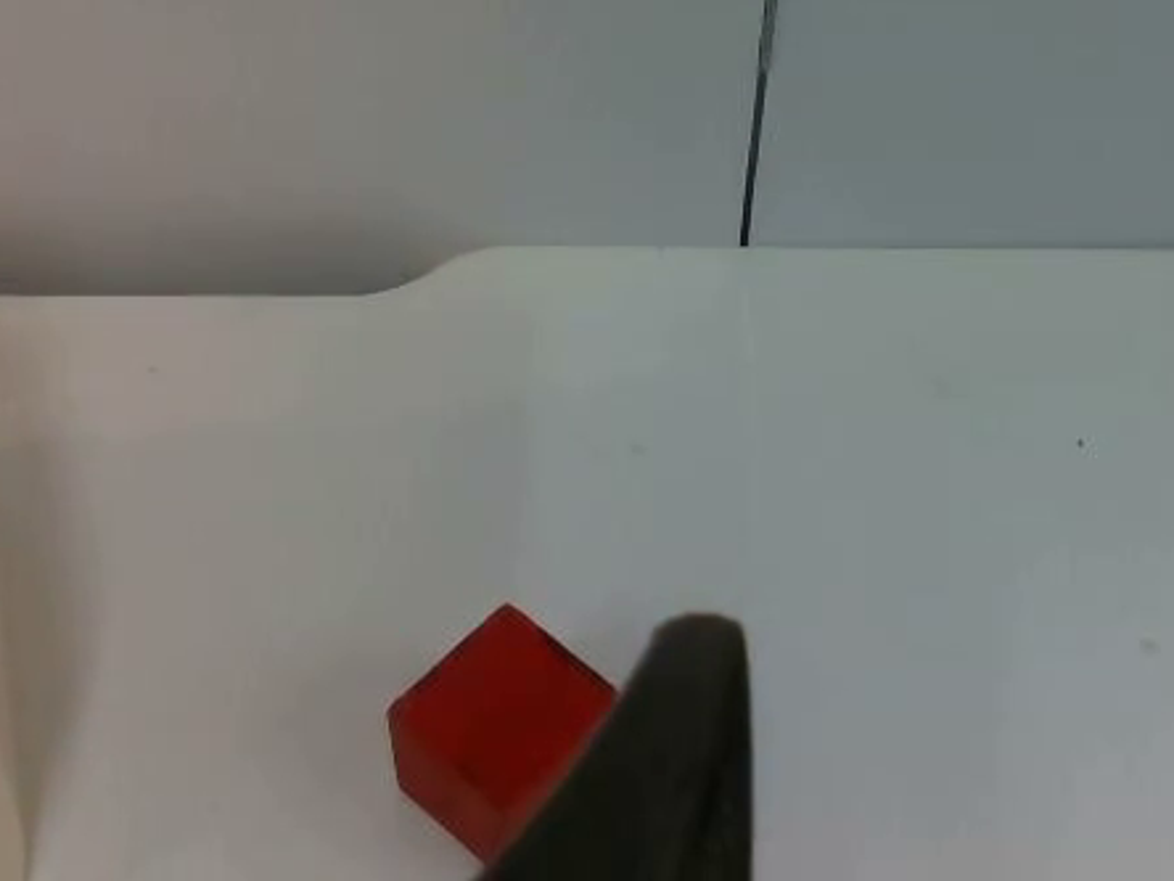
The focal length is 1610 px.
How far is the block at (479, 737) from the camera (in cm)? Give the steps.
Real size ~ 6.5 cm
Opposite edges: (421, 809), (557, 643)
Size in the image = sqrt((557 - 421)**2 + (809 - 643)**2) = 215 px
Depth = focal length * real size / size in the image = 1610 * 6.5 / 215 = 48.7 cm
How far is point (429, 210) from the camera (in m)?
0.660
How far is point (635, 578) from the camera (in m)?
0.577
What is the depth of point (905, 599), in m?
0.584
